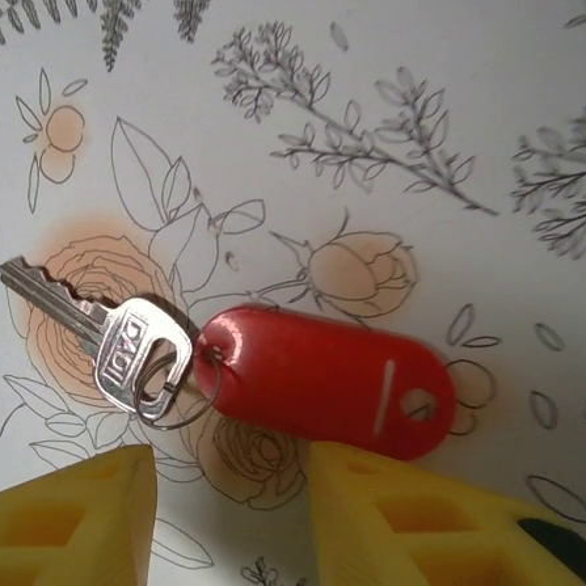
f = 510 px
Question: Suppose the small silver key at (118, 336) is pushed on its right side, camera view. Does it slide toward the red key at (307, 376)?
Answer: No

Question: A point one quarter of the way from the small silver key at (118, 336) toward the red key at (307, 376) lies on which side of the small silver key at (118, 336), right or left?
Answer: Right

